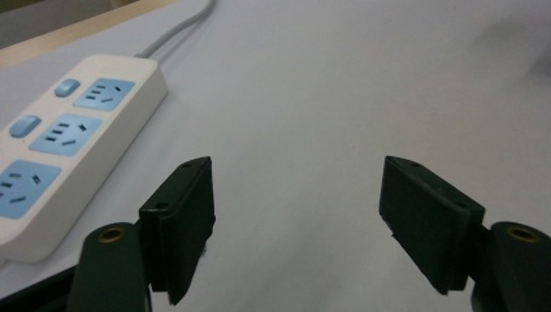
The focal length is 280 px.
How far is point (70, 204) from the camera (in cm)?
16.9
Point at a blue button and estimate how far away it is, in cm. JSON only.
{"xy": [25, 125], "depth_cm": 18.7}
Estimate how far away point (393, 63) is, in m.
0.287
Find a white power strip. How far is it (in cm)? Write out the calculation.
Position in the image: (65, 141)
Edge pixels: (17, 118), (103, 180)
Size in the image = sqrt((103 - 17)^2 + (180 - 118)^2) = 106 px
True size: about 7.3 cm
Distance = focal length * true size / size in the image = 280 * 7.3 / 106 = 19.3 cm
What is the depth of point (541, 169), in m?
0.201
